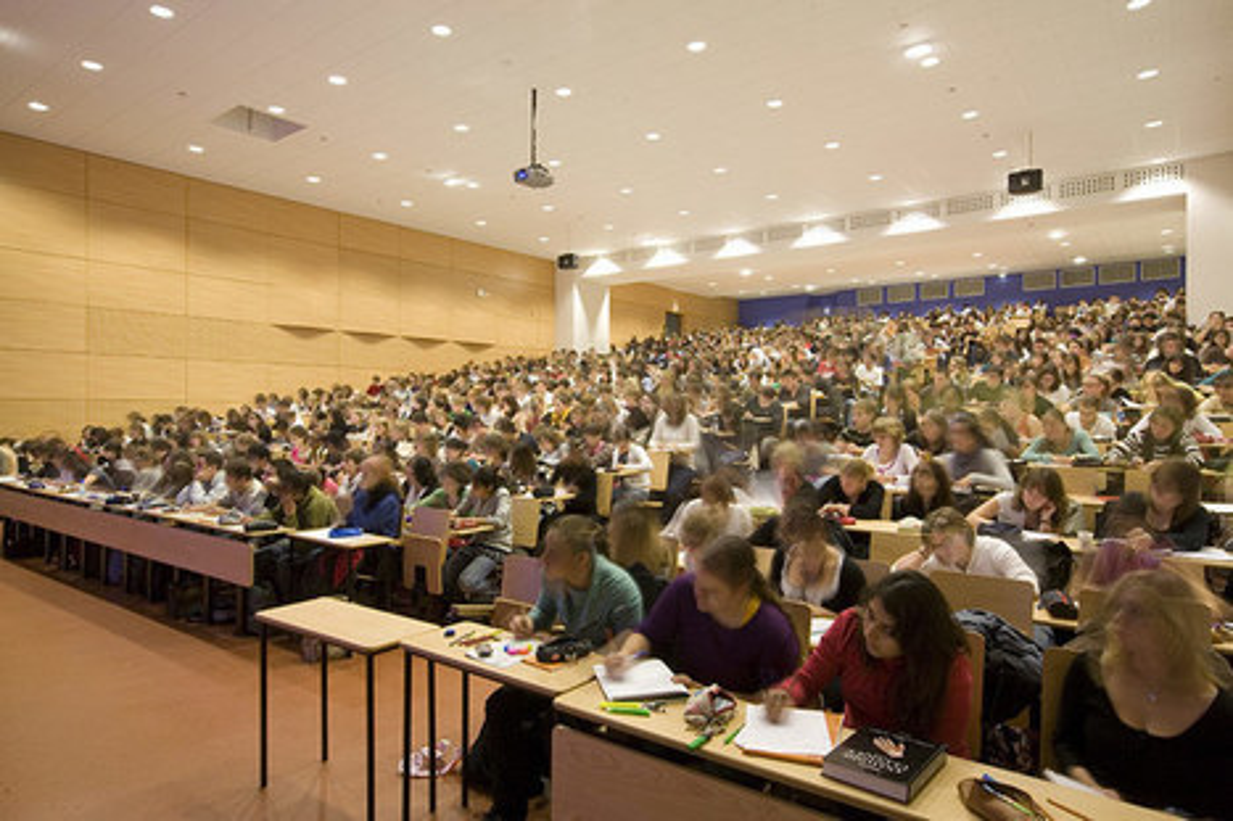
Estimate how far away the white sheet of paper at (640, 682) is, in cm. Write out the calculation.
Endpoints: (603, 695), (687, 687)
Real size ≈ 26.4 cm
Size in the image = √((687 - 603)² + (695 - 687)²) = 84 px
Focal length ≈ 710 px
Depth = focal length × real size / size in the image = 710 × 26.4 / 84 = 223.1 cm
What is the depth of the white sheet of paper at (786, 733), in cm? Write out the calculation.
Endpoints: (735, 736), (833, 745)
Real size ≈ 26.5 cm
Size in the image = √((833 - 735)² + (745 - 736)²) = 98 px
Depth = focal length × real size / size in the image = 710 × 26.5 / 98 = 192.0 cm
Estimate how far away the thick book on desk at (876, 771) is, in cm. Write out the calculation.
Endpoints: (830, 750), (932, 779)
Real size ≈ 25.2 cm
Size in the image = √((932 - 830)² + (779 - 750)²) = 106 px
Depth = focal length × real size / size in the image = 710 × 25.2 / 106 = 168.8 cm
